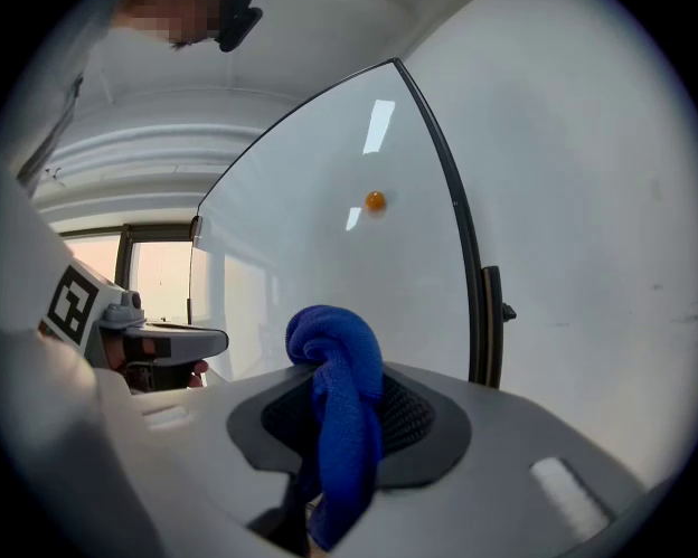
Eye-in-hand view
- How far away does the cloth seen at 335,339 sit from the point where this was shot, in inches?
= 3.6
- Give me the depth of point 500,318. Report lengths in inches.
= 6.4
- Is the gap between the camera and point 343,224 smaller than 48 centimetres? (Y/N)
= Y
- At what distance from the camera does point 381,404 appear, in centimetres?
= 8.0
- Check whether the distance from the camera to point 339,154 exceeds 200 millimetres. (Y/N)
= Y
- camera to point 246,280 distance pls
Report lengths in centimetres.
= 44.2
